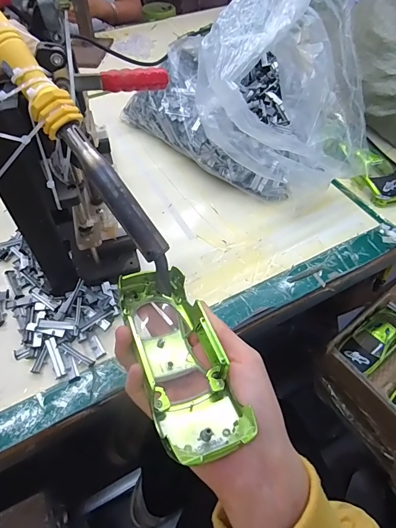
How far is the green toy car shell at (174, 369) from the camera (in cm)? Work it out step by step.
Edge pixels: (133, 273), (221, 458)
Actual size ≈ 14.0 cm
Size in pixels = √((221 − 133)² + (458 − 273)²) = 205 px
Focal length ≈ 350 px
Distance = focal length × actual size ÷ size in pixels = 350 × 14.0 ÷ 205 = 23.9 cm
